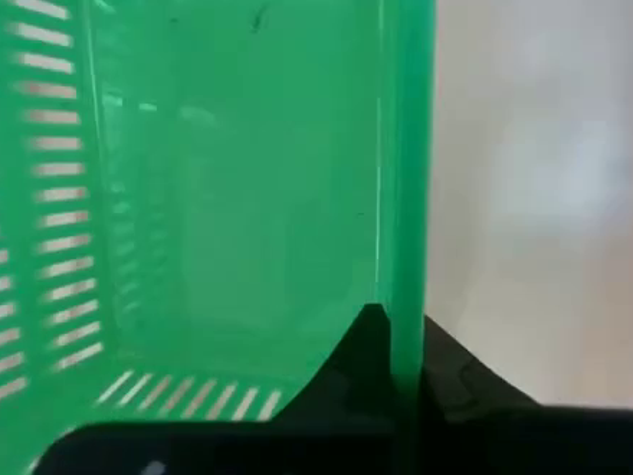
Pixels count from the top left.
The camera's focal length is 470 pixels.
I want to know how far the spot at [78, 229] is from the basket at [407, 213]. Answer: The actual distance between the spot at [78, 229] and the basket at [407, 213] is close to 162 millimetres.
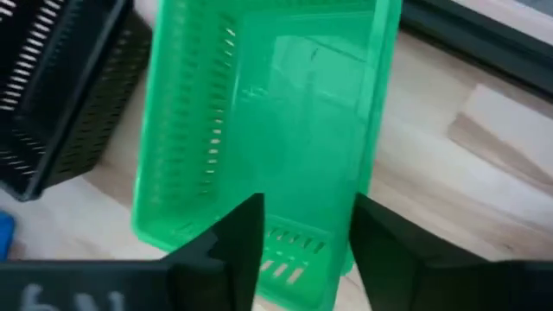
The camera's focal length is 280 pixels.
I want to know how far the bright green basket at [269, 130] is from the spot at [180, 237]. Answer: The actual distance between the bright green basket at [269, 130] and the spot at [180, 237] is close to 84 millimetres.
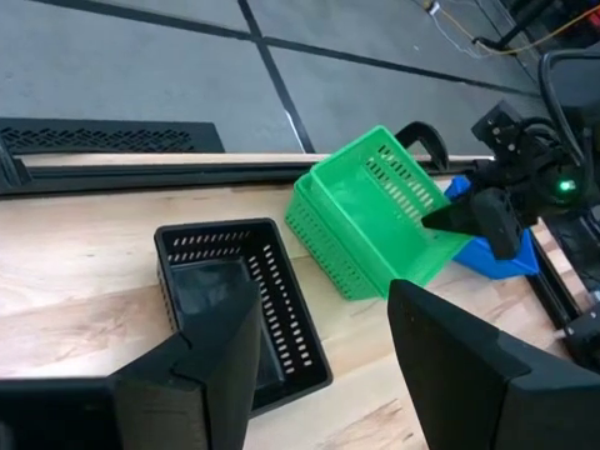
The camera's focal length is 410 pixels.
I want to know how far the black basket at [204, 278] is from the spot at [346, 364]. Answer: The actual distance between the black basket at [204, 278] and the spot at [346, 364] is close to 173 millimetres.
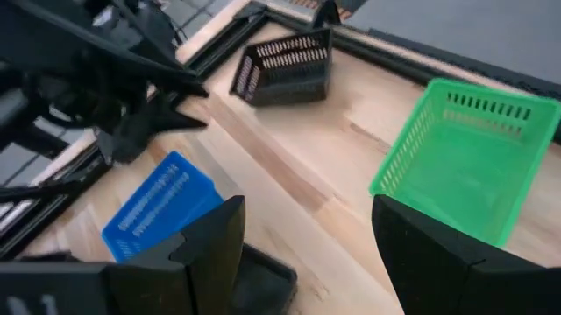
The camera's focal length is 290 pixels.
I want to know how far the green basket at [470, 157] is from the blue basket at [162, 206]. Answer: The actual distance between the green basket at [470, 157] and the blue basket at [162, 206] is close to 430 millimetres.
